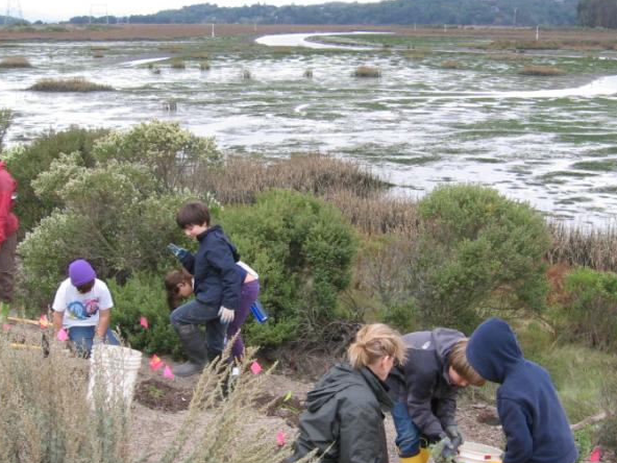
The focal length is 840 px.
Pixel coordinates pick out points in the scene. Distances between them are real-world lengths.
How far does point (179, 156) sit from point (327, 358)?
165 inches

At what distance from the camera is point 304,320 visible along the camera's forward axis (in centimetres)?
825

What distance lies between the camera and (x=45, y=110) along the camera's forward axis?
101ft

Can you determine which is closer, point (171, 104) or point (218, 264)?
point (218, 264)

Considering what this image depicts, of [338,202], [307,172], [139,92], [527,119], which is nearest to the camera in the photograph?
[338,202]

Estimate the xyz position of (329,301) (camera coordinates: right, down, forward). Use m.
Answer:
(0.21, 0.69, 8.29)

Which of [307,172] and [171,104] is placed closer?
[307,172]

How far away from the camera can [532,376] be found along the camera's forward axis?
3982 mm

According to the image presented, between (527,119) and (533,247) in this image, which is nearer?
(533,247)

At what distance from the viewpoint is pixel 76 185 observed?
8737 millimetres

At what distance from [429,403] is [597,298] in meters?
4.98

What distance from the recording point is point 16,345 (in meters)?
4.55

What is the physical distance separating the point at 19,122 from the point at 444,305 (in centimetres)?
2135

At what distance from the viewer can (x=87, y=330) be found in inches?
255

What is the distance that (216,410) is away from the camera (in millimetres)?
4211

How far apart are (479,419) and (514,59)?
55404 millimetres

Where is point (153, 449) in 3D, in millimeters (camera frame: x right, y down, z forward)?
(-893, 1262, 4869)

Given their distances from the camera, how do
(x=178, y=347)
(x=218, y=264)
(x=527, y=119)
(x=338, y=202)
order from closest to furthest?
(x=218, y=264) → (x=178, y=347) → (x=338, y=202) → (x=527, y=119)

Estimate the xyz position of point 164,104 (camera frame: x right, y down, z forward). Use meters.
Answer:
(-5.35, -4.70, 31.63)

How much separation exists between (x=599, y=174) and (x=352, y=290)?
1265 centimetres

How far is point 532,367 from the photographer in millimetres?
4025

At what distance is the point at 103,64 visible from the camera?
55.4 metres

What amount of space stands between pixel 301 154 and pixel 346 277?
11.2m
